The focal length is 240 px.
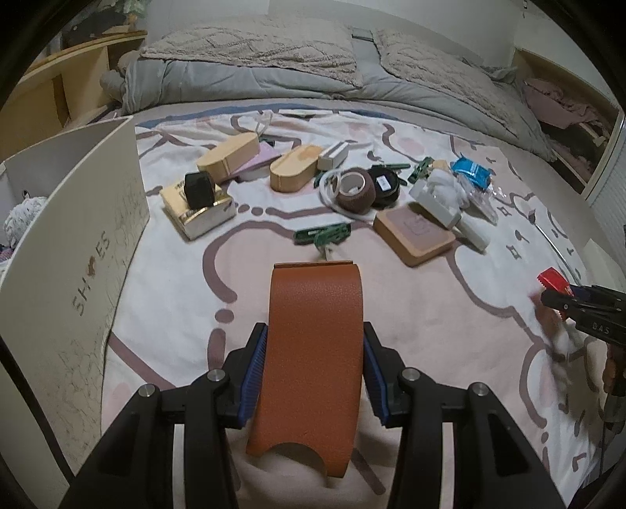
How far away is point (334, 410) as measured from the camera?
0.296 feet

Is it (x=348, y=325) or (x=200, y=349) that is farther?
(x=200, y=349)

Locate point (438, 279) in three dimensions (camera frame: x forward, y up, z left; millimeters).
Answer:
(195, -10, -115)

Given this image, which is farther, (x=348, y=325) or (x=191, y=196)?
(x=191, y=196)

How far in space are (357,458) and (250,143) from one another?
314 millimetres

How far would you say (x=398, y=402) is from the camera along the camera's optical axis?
6.6 centimetres

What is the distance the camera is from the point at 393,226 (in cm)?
21.4

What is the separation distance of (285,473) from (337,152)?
31.1cm

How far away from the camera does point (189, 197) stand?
0.611 ft

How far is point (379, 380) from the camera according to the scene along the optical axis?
0.246 feet

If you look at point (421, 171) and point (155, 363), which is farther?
point (421, 171)

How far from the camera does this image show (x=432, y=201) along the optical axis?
0.712ft

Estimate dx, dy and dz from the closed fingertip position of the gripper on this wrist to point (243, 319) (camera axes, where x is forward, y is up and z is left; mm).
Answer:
(28, 0, 46)

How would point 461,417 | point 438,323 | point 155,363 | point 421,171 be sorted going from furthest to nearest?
point 421,171 > point 438,323 > point 155,363 > point 461,417

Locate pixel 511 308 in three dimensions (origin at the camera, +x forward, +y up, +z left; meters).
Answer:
(0.182, -0.042, -0.208)

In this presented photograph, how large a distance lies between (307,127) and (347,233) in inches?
9.16

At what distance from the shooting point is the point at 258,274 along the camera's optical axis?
183 mm

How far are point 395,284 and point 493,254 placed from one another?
0.525ft

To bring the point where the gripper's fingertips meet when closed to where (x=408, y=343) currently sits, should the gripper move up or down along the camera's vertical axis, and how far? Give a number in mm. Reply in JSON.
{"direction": "down", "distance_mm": 19}

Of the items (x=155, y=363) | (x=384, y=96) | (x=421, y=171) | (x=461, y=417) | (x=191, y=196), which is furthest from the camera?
(x=384, y=96)

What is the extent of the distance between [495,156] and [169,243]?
0.681 m

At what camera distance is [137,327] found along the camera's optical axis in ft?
0.465

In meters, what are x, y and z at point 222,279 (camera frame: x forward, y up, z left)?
(0.177, -0.009, 0.068)

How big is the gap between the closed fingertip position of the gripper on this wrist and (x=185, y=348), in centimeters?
8.6

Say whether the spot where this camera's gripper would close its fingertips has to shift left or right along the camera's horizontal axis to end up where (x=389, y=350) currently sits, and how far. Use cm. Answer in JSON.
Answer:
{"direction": "right", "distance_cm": 3.3}

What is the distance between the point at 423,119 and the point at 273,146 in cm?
56.5

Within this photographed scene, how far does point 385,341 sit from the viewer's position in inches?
6.12
